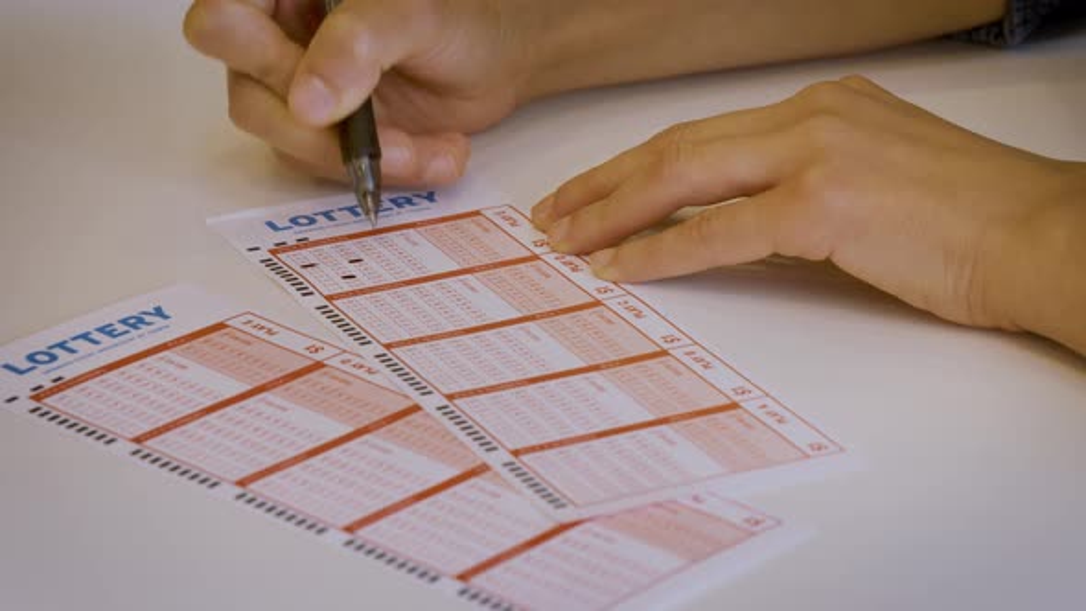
**Let me know the depth of the lottery ticket at (531, 352). Use cm. Return JSON.**
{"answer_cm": 57.2}

**Estimate the camera's range to pixel (521, 488). Use cm. Return JSON.**
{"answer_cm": 51.8}

**which of pixel (825, 10) and pixel (621, 475) does the camera see from farther away
Return JSON.**
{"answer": "pixel (825, 10)"}

**Estimate the distance that separates the lottery ticket at (531, 352) and pixel (249, 448). Use cm. Return JSON.**
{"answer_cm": 8.2}

**Give me the depth of pixel (249, 448). Use cm. Return JSON.**
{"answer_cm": 53.3}

